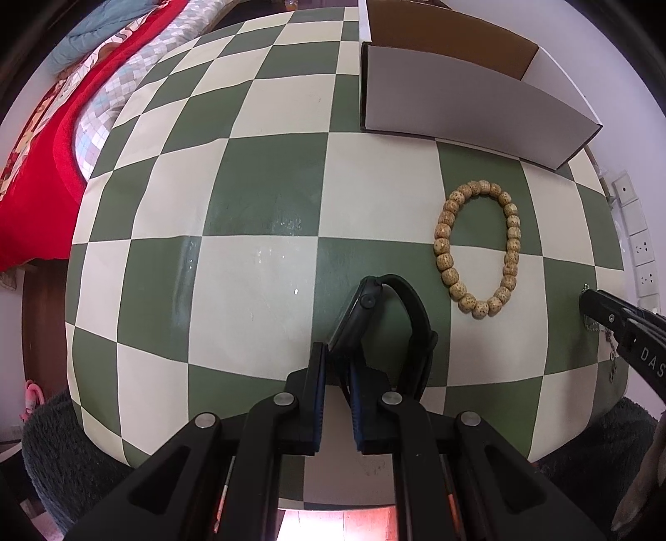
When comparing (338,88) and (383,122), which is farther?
(338,88)

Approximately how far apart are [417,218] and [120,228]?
0.738 ft

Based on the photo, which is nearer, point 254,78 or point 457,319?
point 457,319

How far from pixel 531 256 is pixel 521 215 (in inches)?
1.18

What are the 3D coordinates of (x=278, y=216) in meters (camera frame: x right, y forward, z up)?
(-0.033, 0.144, 0.039)

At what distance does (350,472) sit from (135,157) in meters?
0.308

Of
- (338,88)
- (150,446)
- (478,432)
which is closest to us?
(478,432)

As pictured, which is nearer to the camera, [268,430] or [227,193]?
[268,430]

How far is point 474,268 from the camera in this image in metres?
0.133

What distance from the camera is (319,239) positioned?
0.140 metres

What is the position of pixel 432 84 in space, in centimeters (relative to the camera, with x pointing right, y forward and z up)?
(5.6, 10.4, 11.2)

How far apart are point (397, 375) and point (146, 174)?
0.242 metres

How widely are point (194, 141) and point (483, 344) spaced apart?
251 millimetres

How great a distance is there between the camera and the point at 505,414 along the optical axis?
0.115 m

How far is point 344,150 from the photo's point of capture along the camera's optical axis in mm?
151

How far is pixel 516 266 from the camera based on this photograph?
12.5 centimetres

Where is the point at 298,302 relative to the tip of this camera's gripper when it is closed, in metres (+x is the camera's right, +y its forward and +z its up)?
(-0.019, 0.004, 0.024)

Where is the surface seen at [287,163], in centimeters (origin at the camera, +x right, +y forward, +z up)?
(-3.1, 15.1, 7.7)

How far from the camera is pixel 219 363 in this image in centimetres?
13.1

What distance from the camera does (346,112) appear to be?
0.158 metres

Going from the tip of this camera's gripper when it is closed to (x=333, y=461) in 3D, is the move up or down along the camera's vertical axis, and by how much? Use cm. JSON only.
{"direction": "down", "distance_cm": 6.5}

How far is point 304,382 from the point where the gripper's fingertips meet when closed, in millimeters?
45

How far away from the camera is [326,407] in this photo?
12.4cm

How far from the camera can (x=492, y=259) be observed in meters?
0.133

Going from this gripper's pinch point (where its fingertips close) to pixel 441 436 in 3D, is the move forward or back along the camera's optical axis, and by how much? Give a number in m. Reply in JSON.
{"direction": "back", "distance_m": 0.069}

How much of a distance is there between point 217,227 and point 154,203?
7.0cm

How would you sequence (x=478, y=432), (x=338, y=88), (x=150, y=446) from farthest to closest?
(x=338, y=88)
(x=150, y=446)
(x=478, y=432)
